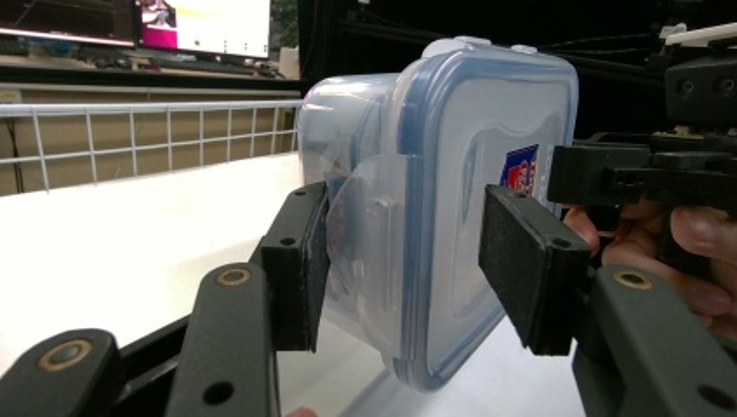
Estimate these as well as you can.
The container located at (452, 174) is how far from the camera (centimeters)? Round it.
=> 10 cm.
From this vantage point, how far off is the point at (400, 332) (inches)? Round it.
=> 4 in.
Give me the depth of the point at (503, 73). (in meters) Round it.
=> 0.11 m.
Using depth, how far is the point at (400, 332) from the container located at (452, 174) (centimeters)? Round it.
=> 4 cm.
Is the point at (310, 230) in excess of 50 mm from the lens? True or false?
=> True.
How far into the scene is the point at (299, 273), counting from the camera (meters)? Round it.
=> 0.08 m.
